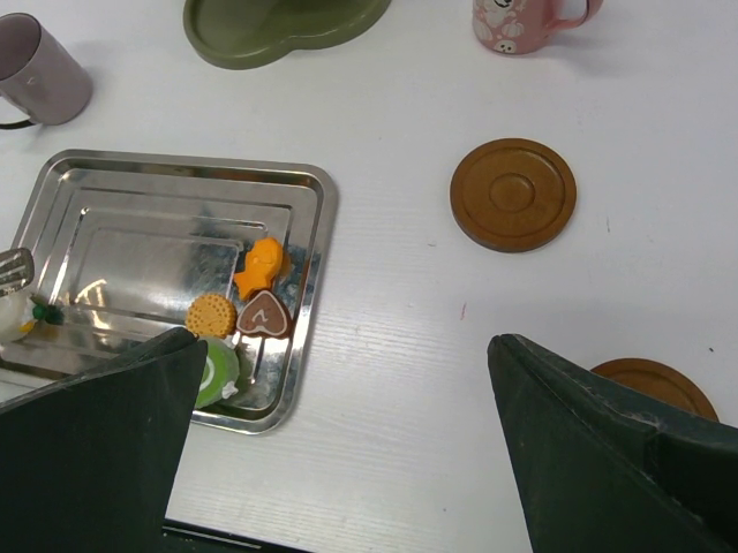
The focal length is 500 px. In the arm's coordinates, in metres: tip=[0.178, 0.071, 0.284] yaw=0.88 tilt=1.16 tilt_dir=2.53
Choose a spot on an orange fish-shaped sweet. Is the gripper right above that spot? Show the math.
Orange fish-shaped sweet: at (263, 259)
Where the gripper would land: (414, 388)
Offset right in the picture ~ -0.134 m
Offset up in the picture ~ 0.116 m
Picture right, in the arm's axes = (cos(yaw), sin(yaw)) = (cos(0.88), sin(0.88)) = (0.637, 0.771)
Picture up, in the arm's axes = (-sin(yaw), cos(yaw)) = (-0.771, 0.637)
Move = offset right * picture right + offset up * picture up = -0.134 * (0.637, 0.771) + 0.116 * (-0.771, 0.637) = (-0.175, -0.029) m
New position = tip + move = (0.178, 0.071) + (-0.175, -0.029) = (0.003, 0.042) m
Length of the move = sqrt((-0.175)**2 + (-0.029)**2) = 0.177 m
Lined up (within 0.02 m)? 0.177 >= 0.02, so no
